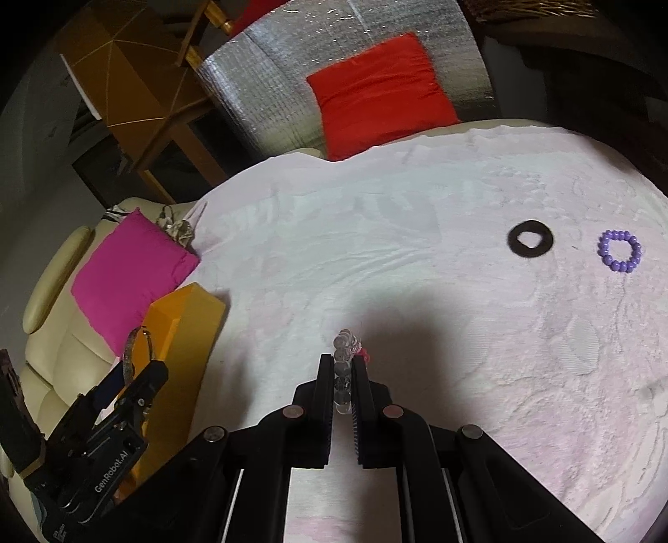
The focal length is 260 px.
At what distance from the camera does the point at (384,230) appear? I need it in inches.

11.8 inches

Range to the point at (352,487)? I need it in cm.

14.7 centimetres

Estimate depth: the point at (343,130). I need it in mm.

644 millimetres

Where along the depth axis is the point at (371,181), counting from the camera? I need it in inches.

16.0 inches

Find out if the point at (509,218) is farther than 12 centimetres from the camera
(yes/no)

yes

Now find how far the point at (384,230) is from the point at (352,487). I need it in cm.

26.9 centimetres

